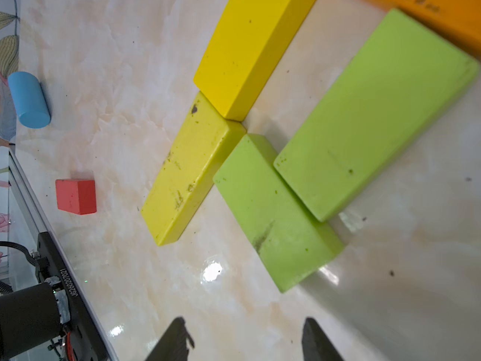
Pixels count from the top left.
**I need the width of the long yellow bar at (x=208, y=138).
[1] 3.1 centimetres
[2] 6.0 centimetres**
1

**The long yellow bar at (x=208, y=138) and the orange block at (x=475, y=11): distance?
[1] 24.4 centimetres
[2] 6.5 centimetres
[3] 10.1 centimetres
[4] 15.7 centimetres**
3

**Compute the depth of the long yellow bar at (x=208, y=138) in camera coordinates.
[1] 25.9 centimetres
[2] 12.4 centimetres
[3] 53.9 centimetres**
2

